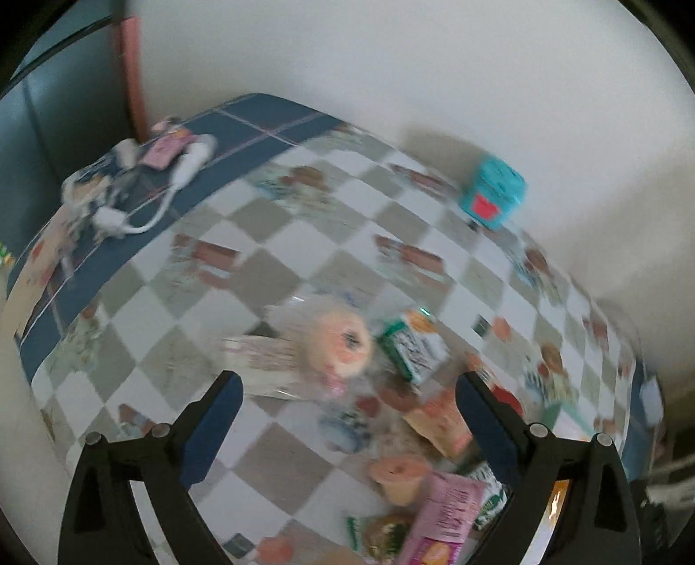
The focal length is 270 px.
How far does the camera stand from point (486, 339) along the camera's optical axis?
281 mm

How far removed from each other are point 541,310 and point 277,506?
0.409m

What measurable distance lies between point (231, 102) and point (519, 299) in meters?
0.684

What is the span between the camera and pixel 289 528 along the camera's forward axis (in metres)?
0.151

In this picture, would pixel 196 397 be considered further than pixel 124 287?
No

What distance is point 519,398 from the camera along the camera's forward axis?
0.814 feet

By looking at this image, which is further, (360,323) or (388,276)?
(388,276)

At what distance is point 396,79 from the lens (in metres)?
0.369

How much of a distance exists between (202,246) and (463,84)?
1.449 feet

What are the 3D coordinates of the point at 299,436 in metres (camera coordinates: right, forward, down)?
(-0.040, 0.199, 0.128)

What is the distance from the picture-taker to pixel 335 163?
1.289 feet

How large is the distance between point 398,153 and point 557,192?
28.8cm

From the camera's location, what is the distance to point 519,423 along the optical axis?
0.212ft

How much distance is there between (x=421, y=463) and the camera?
0.581 ft

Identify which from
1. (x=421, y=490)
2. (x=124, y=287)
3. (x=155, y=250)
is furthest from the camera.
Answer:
(x=155, y=250)

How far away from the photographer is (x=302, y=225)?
1.032ft

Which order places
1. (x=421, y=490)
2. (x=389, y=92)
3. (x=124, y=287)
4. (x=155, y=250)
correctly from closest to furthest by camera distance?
(x=421, y=490)
(x=124, y=287)
(x=155, y=250)
(x=389, y=92)

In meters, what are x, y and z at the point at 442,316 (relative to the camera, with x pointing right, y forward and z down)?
(0.106, 0.286, 0.037)

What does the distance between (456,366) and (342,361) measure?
0.445ft

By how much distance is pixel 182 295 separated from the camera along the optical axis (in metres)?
0.241

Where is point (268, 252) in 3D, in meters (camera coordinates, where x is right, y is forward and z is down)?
(-0.087, 0.286, -0.033)

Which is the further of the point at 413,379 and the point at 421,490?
the point at 413,379

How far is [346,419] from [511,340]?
8.77 inches
